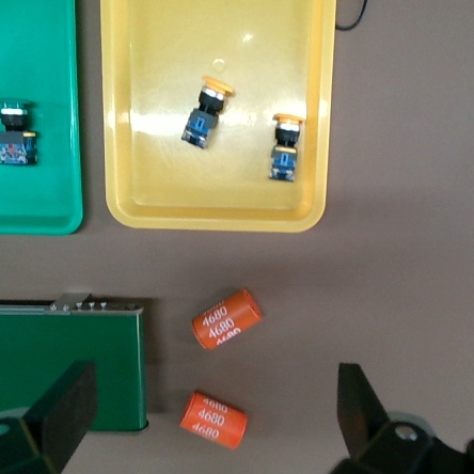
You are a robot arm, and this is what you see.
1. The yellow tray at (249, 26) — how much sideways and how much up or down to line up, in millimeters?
right by 15, then up by 253
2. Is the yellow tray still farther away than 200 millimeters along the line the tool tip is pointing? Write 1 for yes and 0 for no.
1
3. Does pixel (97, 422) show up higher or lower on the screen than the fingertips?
lower
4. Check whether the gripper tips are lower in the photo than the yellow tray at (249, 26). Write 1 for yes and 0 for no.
1
